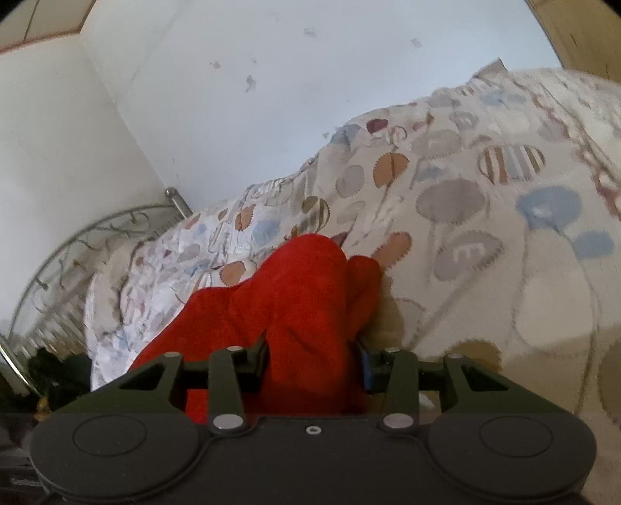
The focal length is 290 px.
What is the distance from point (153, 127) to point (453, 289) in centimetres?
204.1

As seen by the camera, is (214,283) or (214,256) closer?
(214,283)

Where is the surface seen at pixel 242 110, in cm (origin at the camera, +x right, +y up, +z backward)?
(-37.5, 82.6, -132.3)

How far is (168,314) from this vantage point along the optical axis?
1.566 ft

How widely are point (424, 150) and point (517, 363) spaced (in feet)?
1.01

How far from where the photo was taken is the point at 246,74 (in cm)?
119.9

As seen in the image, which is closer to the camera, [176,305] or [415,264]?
[415,264]

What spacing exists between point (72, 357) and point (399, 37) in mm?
1852

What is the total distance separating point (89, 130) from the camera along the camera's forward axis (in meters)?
1.36

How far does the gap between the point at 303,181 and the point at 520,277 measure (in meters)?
0.40

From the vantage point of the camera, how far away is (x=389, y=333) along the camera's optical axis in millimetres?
180

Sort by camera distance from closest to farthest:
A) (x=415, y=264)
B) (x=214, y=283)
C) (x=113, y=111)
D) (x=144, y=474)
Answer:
(x=144, y=474) < (x=415, y=264) < (x=214, y=283) < (x=113, y=111)

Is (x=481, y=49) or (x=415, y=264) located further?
(x=481, y=49)

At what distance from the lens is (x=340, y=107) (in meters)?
1.17

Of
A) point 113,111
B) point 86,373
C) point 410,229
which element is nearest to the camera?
point 410,229

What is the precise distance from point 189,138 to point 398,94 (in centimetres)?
120.9

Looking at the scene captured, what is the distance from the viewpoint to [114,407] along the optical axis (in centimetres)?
5.0

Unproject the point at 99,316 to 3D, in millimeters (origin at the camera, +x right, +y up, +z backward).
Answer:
(-689, -154, -735)

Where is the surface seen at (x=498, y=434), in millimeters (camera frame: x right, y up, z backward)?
(38, -34, -44)

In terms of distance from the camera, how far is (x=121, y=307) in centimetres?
74.8

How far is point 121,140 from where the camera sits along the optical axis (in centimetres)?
156.3

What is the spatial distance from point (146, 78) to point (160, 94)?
19.4 centimetres

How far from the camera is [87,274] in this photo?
3.934 ft
